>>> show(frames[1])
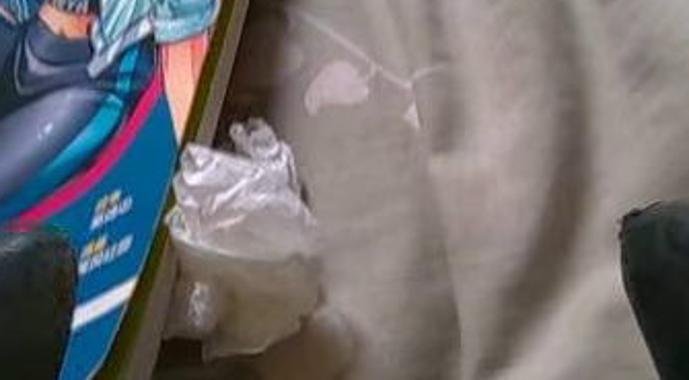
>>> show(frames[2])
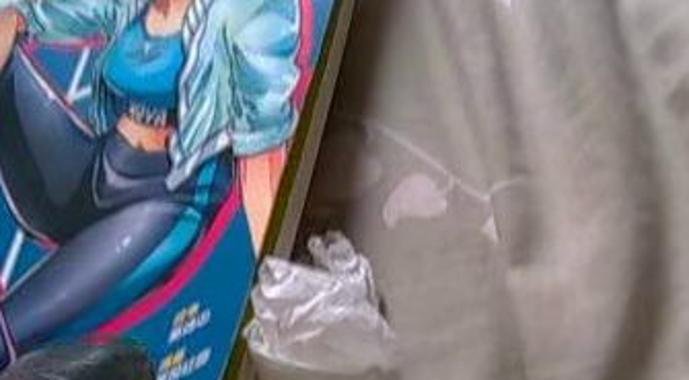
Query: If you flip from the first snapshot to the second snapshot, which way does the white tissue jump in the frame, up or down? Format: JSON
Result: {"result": "down"}
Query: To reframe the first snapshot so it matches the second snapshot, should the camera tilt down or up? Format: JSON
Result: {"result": "up"}
